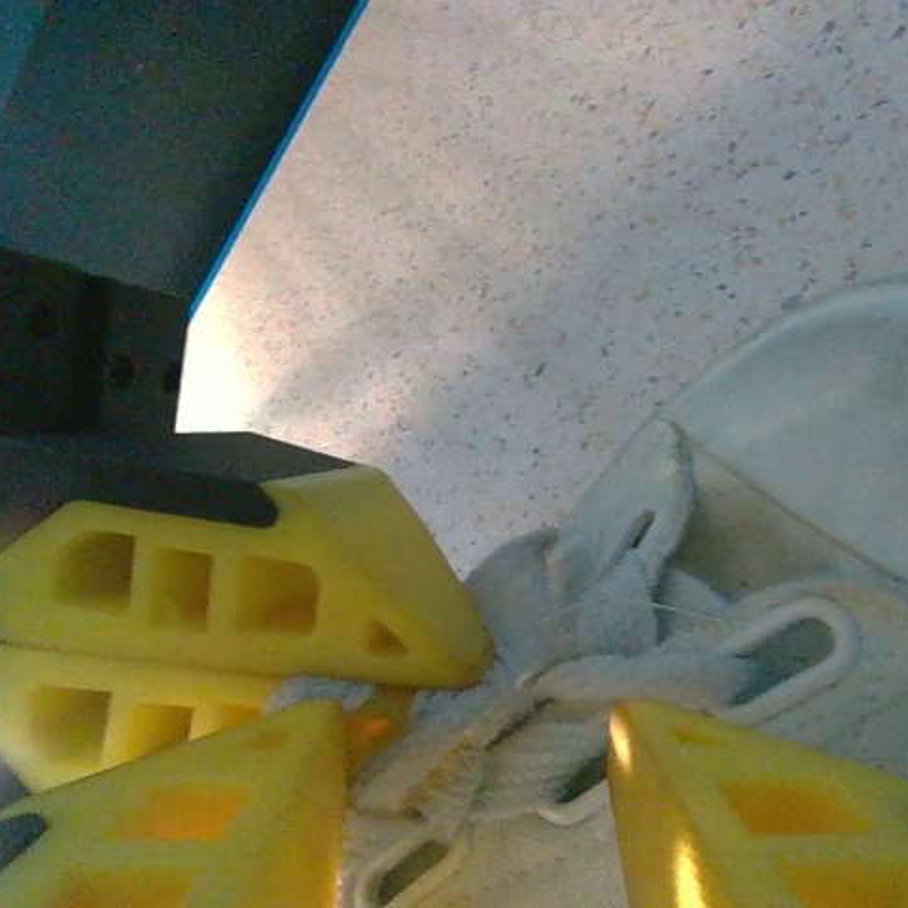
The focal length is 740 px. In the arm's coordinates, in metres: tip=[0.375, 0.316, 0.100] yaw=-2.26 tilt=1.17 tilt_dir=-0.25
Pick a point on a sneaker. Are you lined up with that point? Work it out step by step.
Sneaker: pixel (818, 557)
Spot straight below the gripper: (797, 788)
Offset right in the image ≈ 0.033 m
Offset up in the image ≈ 0.025 m
Image right, in the arm's axes = (cos(yaw), sin(yaw)) = (cos(-2.26), sin(-2.26)) = (-0.636, -0.772)
Image up, in the arm's axes = (-sin(yaw), cos(yaw)) = (0.772, -0.636)
Move = offset right × image right + offset up × image up = 0.033 × (-0.636, -0.772) + 0.025 × (0.772, -0.636) = (-0.002, -0.041) m
Goal = tip + move = (0.375, 0.316) + (-0.002, -0.041) = (0.373, 0.275) m
Length of the move = √((-0.002)² + (-0.041)²) = 0.041 m
Lined up (within 0.02 m)? 0.041 ≥ 0.02, so no
